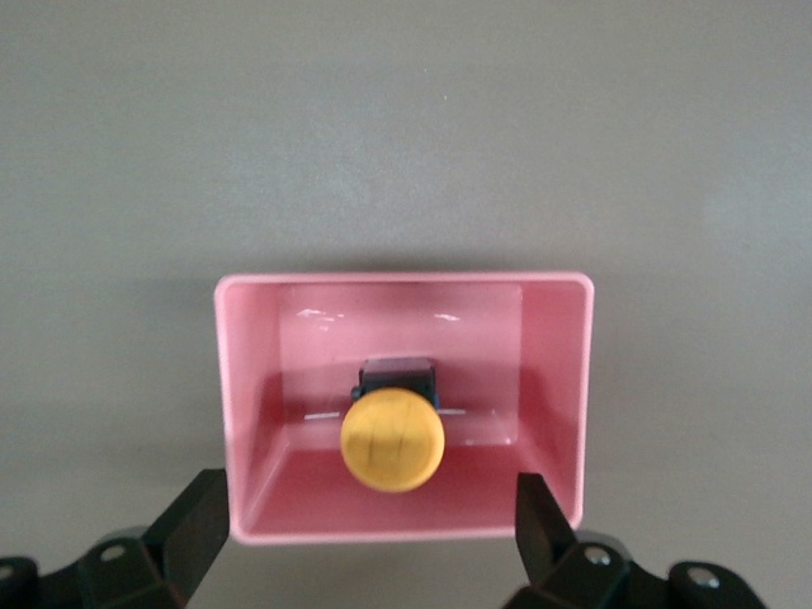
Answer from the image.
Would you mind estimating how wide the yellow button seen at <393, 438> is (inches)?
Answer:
Around 1.5 inches, I'd say.
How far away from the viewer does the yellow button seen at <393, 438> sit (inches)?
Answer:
Maybe 7.0 inches.
